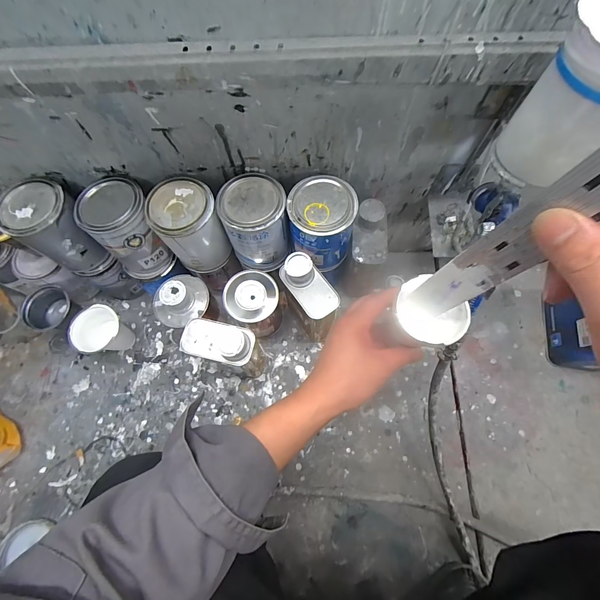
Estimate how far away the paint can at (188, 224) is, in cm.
54.7
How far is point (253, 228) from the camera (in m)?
0.50
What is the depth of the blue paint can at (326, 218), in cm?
54.7
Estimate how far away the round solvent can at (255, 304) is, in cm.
62.8
